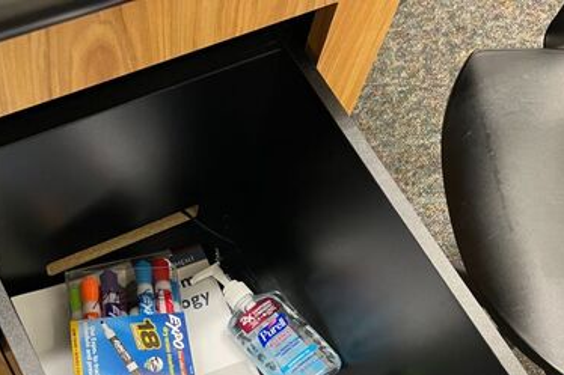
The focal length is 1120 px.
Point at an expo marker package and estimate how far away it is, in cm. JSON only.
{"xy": [128, 333], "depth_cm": 104.6}
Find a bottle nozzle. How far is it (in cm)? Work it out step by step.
Pixel: (226, 283)
Opposite edges: (201, 270), (245, 298)
Size in the image = √((245 − 201)² + (298 − 270)²) = 52 px
Physical size ≈ 5.2 cm
Depth = focal length × physical size / size in the image = 1120 × 5.2 / 52 = 112.0 cm
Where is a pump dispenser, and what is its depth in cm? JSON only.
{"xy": [275, 338], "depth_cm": 110.3}
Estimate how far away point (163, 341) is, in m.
1.059
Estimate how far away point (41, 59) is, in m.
0.799
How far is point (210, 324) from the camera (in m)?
1.137
